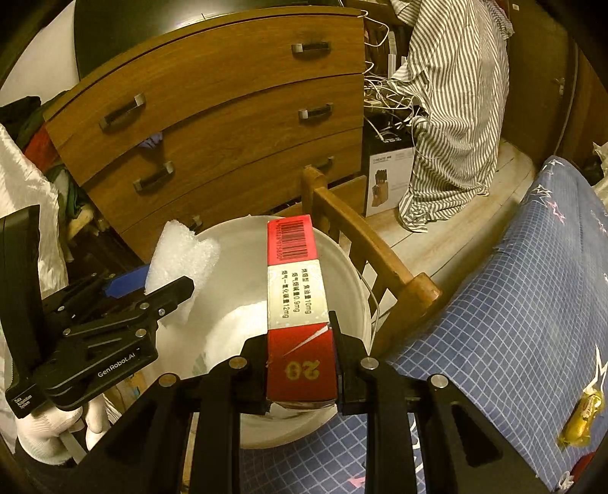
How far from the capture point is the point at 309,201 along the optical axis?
0.33 meters

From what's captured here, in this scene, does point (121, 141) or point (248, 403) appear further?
point (121, 141)

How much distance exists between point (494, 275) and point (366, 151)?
60.5cm

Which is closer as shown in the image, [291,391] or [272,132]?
[291,391]

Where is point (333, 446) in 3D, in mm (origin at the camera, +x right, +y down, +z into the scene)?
(25, 159, 154)

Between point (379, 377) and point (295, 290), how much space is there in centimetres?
5.0

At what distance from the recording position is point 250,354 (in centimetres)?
8.5

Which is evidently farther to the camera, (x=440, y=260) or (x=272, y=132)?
(x=440, y=260)

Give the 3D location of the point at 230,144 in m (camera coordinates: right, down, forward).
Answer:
(-0.171, -0.271, 0.475)

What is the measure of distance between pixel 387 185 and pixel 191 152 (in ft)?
2.31

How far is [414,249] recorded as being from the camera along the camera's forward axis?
0.85 meters

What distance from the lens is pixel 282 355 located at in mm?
81

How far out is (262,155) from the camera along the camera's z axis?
1.776 ft

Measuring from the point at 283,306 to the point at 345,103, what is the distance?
0.64 meters

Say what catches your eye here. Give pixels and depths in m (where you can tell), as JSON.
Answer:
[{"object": "blue checked cover", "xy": [513, 323]}, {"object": "yellow wrapper", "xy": [581, 414]}, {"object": "wooden chair", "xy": [365, 235], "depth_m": 0.260}, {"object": "red carton", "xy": [300, 315], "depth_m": 0.092}]

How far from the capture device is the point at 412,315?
8.27 inches

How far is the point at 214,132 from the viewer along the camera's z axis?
43.3cm

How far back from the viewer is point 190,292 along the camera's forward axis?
0.15 m
